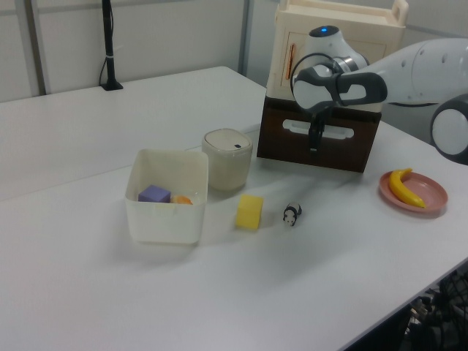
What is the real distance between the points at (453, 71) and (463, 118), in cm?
10.7
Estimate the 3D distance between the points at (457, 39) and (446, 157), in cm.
20.0
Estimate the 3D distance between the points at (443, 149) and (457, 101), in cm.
7.2
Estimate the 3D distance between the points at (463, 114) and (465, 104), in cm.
1.6
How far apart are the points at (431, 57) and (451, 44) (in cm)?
3.5
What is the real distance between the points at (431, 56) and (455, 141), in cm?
17.2
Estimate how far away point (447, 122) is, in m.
0.65
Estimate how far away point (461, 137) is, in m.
0.63
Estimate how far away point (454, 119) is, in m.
0.64
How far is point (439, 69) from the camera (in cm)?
71.1
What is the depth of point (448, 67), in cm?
69.8
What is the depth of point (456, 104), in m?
0.64
